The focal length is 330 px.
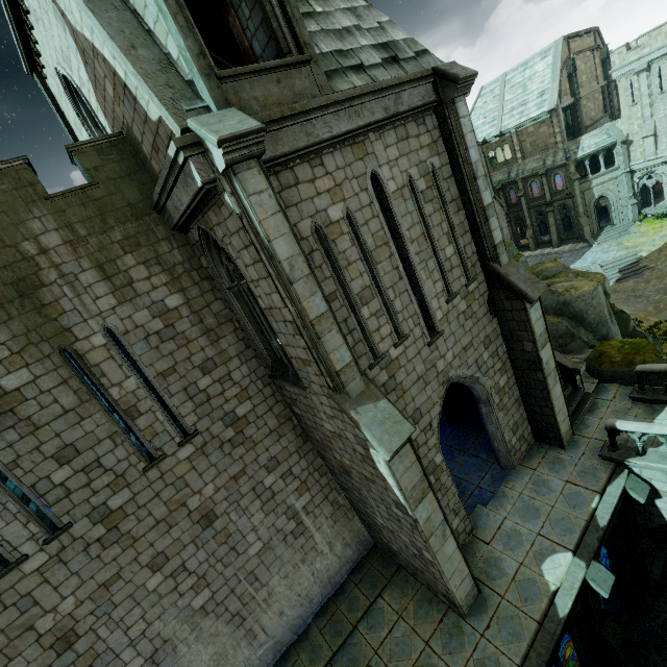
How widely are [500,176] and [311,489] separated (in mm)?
45119

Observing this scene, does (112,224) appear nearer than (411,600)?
Yes

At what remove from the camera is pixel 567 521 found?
988 cm

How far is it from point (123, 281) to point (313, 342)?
5.11 metres

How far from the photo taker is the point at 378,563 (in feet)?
36.7

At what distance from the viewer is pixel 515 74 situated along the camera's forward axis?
127 ft

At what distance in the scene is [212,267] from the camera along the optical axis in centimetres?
877

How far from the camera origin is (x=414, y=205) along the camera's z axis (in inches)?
345

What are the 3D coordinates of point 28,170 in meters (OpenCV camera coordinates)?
(-6.51, -3.48, 7.12)

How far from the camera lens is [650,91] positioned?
1233 inches

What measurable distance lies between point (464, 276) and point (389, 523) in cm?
746

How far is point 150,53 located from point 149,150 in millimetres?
1987

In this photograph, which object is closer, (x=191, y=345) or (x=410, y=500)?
(x=410, y=500)

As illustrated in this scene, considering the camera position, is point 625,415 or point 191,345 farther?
point 625,415

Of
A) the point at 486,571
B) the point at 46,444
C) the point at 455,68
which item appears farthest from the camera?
the point at 486,571

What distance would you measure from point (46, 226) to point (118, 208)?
148cm

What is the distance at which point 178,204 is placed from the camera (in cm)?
721

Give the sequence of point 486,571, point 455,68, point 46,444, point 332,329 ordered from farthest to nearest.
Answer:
1. point 486,571
2. point 455,68
3. point 46,444
4. point 332,329

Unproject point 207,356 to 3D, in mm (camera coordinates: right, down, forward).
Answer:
(-3504, 654, 9305)

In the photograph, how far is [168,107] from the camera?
5.55m

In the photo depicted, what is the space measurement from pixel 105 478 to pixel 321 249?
7.55m

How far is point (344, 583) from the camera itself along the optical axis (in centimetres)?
1114

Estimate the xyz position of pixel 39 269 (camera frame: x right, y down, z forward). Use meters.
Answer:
(-6.42, -1.40, 7.28)
